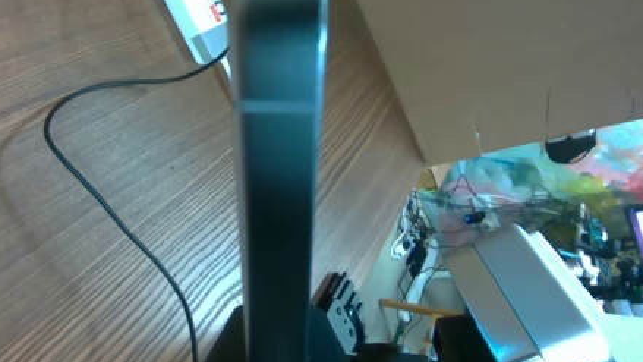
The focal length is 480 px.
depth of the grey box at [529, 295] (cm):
12.5
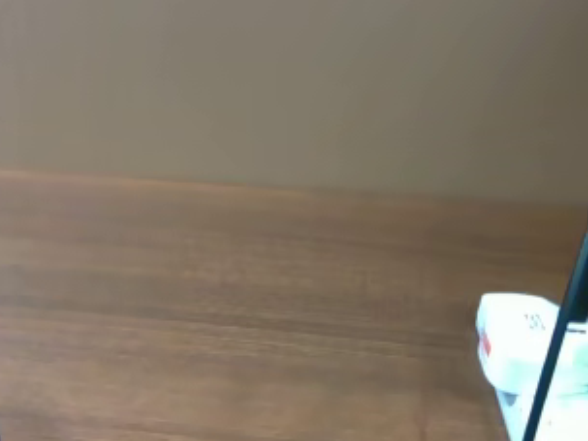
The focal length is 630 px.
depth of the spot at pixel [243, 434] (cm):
34.3
